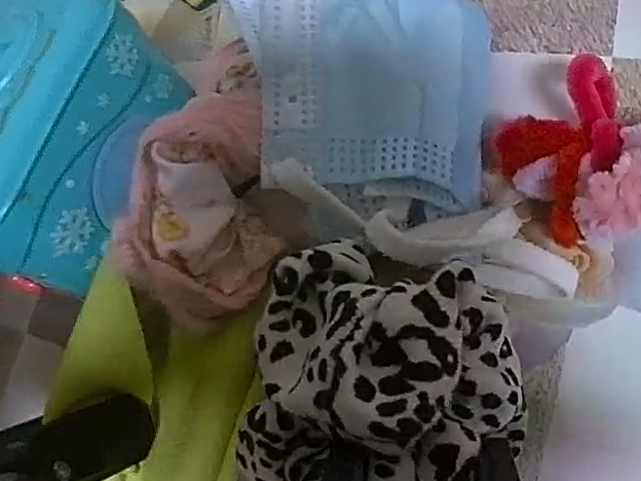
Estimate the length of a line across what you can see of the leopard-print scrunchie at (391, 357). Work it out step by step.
Real size: about 5.7 cm
Edge pixels: (257, 386), (523, 438)
Apparent size = sqrt((523 - 257)^2 + (438 - 386)^2) = 271 px
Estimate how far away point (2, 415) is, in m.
0.20
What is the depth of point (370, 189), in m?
0.15
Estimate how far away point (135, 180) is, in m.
0.15
